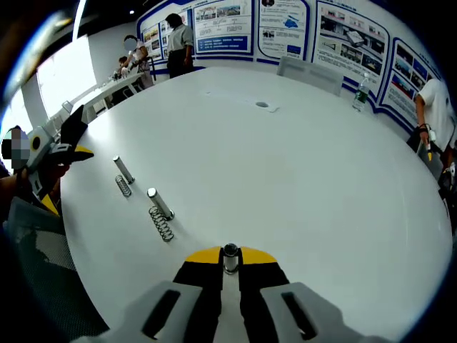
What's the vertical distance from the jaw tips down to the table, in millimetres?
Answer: 40 millimetres.
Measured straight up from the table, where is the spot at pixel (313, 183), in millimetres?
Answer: 0 millimetres.
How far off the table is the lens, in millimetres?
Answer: 176 millimetres.
